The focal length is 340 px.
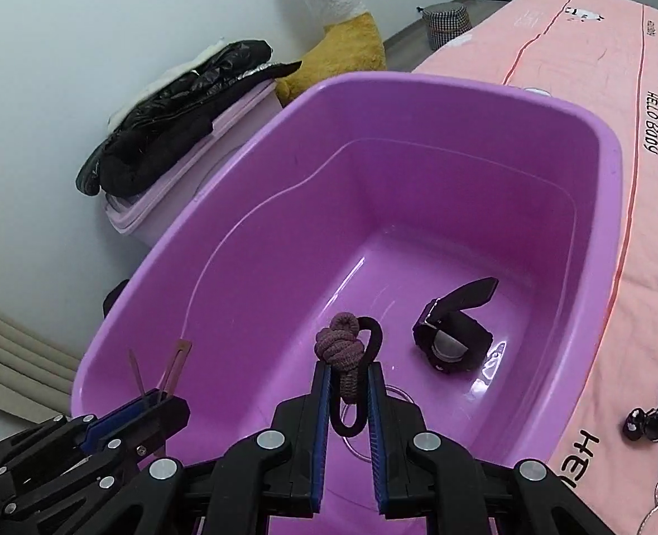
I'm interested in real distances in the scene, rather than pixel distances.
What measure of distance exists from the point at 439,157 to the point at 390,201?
3.65 inches

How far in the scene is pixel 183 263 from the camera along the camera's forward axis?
23.9cm

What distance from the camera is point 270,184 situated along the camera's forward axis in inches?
10.89

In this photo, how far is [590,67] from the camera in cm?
42.1

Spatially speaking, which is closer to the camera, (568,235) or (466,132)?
(568,235)

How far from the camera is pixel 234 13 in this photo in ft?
3.934

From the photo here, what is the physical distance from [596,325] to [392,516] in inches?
4.09

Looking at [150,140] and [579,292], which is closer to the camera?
[579,292]

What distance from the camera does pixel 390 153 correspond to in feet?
1.007

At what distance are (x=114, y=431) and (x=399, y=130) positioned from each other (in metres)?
0.297

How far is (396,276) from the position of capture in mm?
357

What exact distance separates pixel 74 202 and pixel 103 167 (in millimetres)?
483

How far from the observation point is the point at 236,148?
100.9cm

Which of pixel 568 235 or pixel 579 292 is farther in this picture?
pixel 568 235

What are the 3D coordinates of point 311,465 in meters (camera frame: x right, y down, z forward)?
(-0.005, 0.046, 0.071)

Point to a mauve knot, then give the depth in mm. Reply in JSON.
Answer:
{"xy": [342, 348], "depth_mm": 120}

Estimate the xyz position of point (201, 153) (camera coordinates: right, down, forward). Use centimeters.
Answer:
(-36.8, -33.2, 90.9)

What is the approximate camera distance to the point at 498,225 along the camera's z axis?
286 mm
